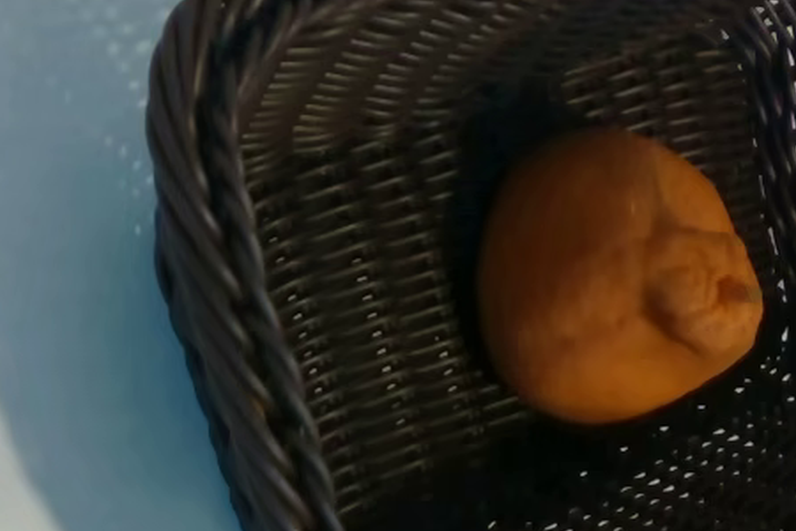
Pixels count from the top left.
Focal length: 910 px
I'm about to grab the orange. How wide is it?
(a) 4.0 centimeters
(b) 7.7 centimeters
(b) 7.7 centimeters
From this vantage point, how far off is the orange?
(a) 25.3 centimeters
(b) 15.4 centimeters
(a) 25.3 centimeters
